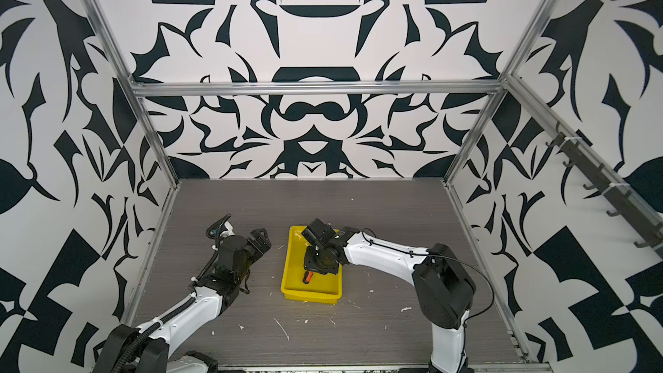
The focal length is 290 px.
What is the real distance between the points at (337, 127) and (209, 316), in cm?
79.8
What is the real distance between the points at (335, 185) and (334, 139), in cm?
20.8
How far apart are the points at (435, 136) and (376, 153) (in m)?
0.23
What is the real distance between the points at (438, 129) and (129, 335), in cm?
113.6
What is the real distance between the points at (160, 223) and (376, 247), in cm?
91.0
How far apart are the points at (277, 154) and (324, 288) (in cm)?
57.8
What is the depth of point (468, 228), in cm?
114.1
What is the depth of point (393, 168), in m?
1.25
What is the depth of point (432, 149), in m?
1.17
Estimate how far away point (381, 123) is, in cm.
109.1
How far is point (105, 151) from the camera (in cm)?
85.0
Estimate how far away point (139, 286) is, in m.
0.99
